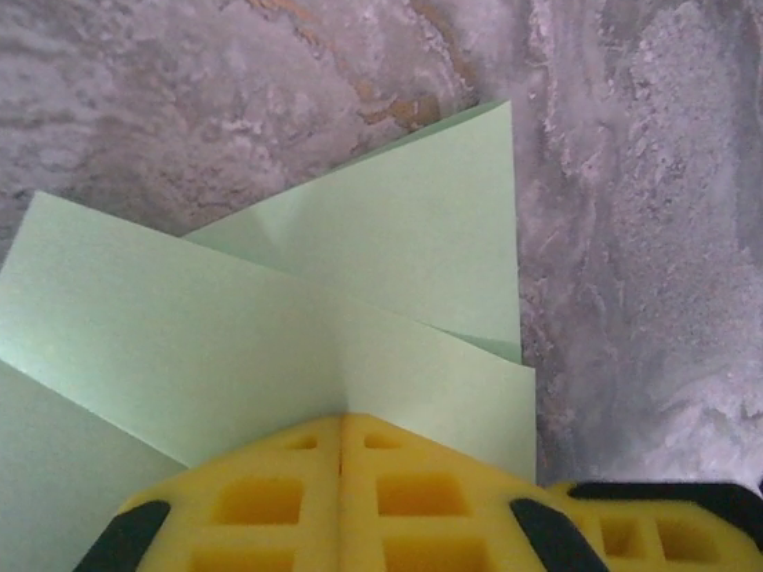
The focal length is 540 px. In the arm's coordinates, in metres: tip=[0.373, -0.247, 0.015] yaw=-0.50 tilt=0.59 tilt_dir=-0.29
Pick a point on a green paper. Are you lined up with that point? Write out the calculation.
Green paper: at (4, 476)
Going straight down, the gripper lands at: (335, 445)
Offset right in the image ≈ -0.047 m
Offset up in the image ≈ 0.017 m, after correcting for the viewing angle (in raw pixels, the point is below the landing spot)
Image right, in the arm's axes = (cos(yaw), sin(yaw)) = (cos(-0.50), sin(-0.50)) = (0.878, -0.479)
Image up, in the arm's axes = (-sin(yaw), cos(yaw)) = (0.479, 0.878)
Move = offset right × image right + offset up × image up = -0.047 × (0.878, -0.479) + 0.017 × (0.479, 0.878) = (-0.033, 0.037) m
Goal = tip + move = (0.373, -0.247) + (-0.033, 0.037) = (0.340, -0.210) m
Length of the move = √((-0.033)² + 0.037²) = 0.050 m
Lined up (within 0.02 m)? 0.050 ≥ 0.02, so no
